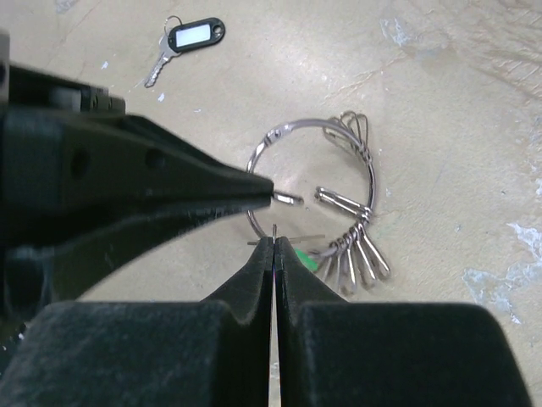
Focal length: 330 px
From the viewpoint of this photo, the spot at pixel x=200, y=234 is 25 centimetres away.
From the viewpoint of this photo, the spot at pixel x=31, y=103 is 11 centimetres away.
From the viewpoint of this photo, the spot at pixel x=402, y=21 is 22 centimetres away.
